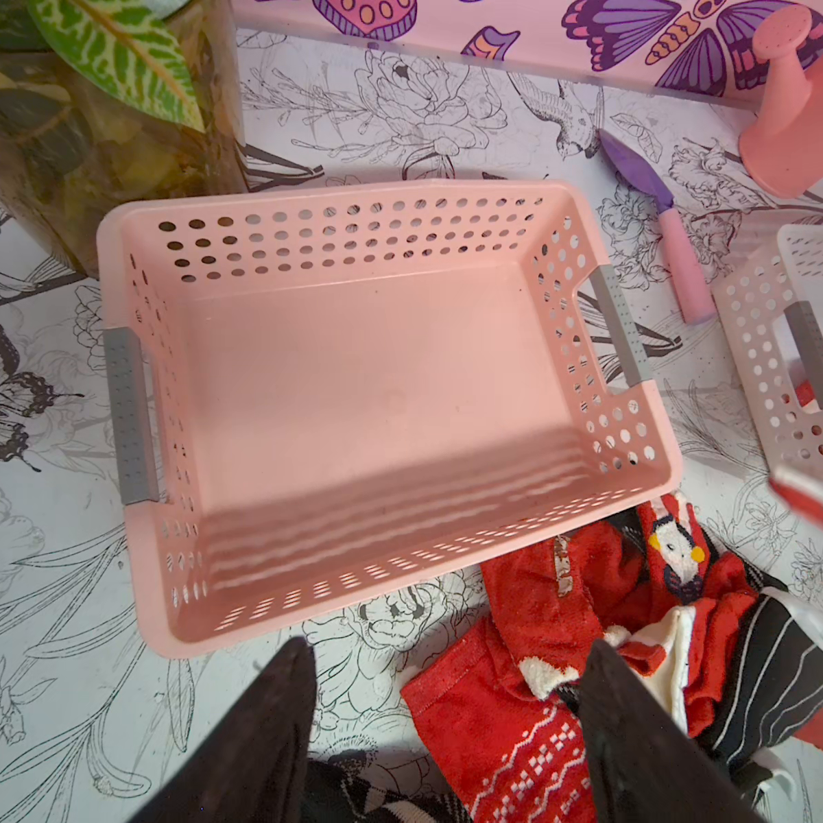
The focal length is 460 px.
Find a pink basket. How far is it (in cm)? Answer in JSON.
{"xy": [365, 384], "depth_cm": 32.7}
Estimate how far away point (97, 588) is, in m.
0.257
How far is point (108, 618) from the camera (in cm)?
25.5
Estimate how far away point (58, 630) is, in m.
0.248
